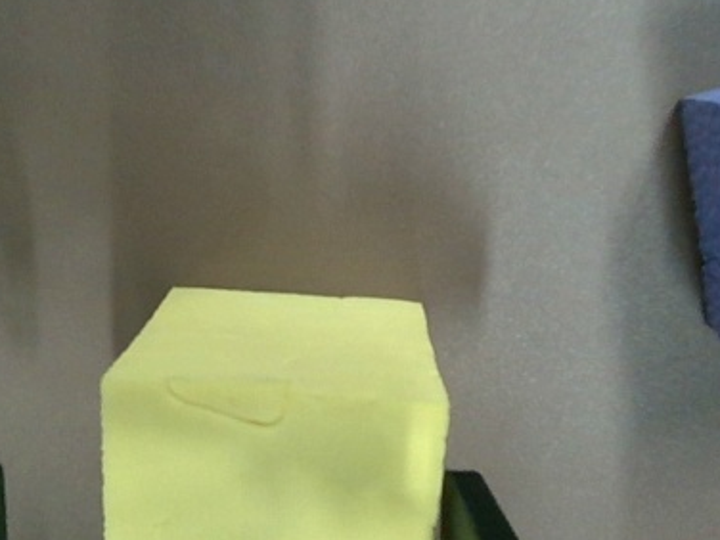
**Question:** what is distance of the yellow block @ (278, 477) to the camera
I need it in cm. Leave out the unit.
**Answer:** 13.6

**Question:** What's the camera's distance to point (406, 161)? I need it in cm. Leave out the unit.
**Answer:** 18.1

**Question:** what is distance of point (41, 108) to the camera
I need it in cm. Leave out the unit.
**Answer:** 17.4

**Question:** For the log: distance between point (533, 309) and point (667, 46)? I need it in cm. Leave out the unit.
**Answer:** 6.8

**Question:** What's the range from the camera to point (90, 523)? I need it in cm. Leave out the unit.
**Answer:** 20.5

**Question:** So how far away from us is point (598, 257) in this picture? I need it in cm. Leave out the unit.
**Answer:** 18.8

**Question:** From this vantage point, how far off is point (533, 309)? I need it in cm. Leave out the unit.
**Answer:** 19.1

